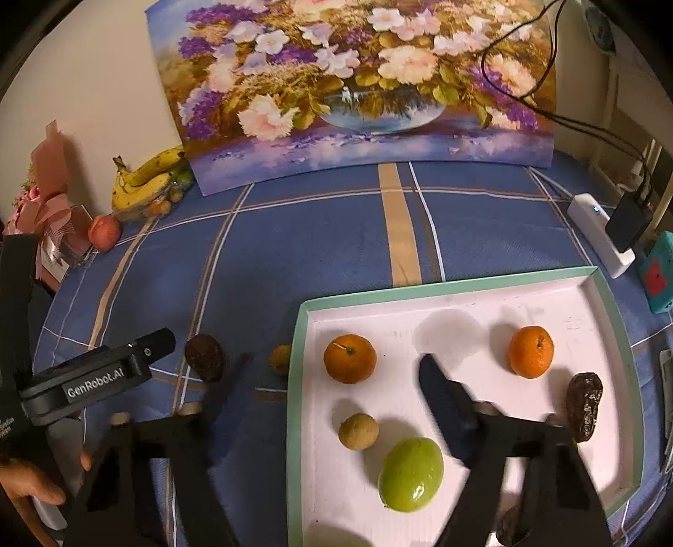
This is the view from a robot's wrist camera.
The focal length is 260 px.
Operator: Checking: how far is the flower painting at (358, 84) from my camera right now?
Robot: 25.0 centimeters
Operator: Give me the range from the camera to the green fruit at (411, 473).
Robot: 11.1 centimeters
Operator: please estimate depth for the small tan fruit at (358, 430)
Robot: 14.2 centimeters
